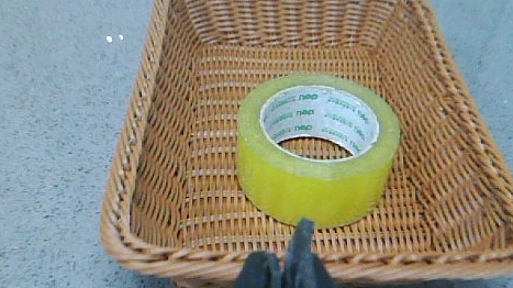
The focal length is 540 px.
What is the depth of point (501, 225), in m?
0.32
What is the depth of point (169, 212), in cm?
35.1
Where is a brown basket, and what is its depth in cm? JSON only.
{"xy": [227, 33], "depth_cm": 52.3}
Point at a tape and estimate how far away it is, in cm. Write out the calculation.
Pixel: (293, 187)
Opposite edges: (237, 148), (394, 153)
Apparent size = √((394 - 237)² + (153 - 148)²) = 157 px
Actual size ≈ 10.2 cm
Distance = focal length × actual size / apparent size = 540 × 10.2 / 157 = 35.1 cm
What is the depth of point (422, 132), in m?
0.42
